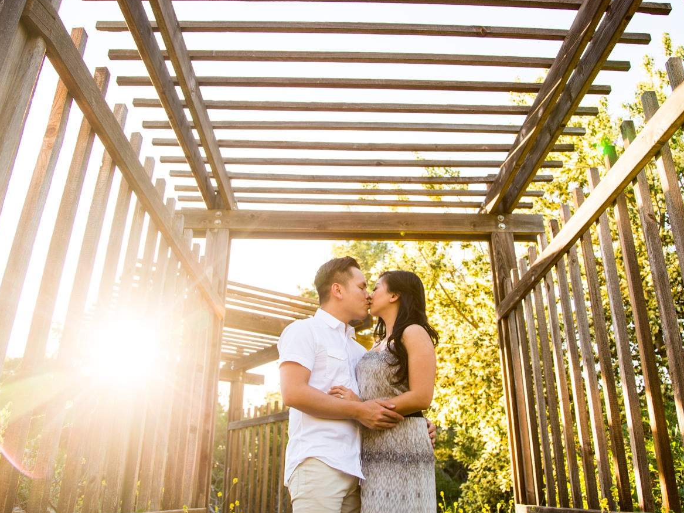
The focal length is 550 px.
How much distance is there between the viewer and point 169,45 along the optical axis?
2801 mm

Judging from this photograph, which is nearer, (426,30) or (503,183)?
(426,30)

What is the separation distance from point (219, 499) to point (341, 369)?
9797 mm

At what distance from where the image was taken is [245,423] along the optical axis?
319 inches

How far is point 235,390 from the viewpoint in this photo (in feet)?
30.1

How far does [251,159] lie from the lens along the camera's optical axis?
4.03m

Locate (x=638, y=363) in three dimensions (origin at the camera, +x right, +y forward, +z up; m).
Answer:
(4.13, 7.49, -1.48)

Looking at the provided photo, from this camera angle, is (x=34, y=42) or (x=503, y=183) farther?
(x=503, y=183)

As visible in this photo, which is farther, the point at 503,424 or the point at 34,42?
the point at 503,424

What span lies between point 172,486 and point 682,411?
2.51 m

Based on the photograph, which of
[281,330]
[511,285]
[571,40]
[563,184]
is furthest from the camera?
[563,184]

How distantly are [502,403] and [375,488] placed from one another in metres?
6.41

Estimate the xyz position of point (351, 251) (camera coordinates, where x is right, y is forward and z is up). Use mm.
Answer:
(304, 16400, 152)

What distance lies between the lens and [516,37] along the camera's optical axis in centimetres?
296

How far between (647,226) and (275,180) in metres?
2.73

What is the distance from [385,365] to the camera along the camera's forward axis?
226cm

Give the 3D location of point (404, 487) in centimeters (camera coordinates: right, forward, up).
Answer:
(23, 203, -86)

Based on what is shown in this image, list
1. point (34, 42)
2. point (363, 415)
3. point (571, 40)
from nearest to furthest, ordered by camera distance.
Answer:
1. point (34, 42)
2. point (363, 415)
3. point (571, 40)

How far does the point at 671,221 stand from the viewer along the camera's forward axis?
1844mm

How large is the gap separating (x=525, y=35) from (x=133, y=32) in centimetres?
197

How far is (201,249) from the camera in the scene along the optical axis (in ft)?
14.5

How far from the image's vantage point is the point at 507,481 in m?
7.72

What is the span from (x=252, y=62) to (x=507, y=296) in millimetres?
2369
